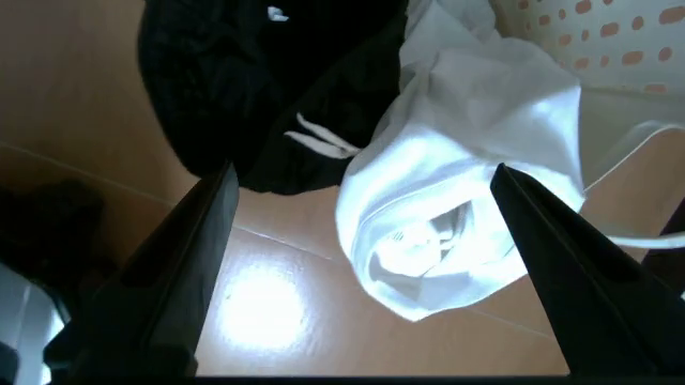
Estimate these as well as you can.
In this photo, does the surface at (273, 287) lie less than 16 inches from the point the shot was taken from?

no

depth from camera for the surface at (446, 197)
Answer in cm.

26.6 centimetres

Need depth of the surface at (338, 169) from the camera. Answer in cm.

29.4 centimetres

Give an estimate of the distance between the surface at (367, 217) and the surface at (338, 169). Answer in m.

0.050 metres

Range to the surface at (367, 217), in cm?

30.5 centimetres

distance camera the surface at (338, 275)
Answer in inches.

27.1 inches

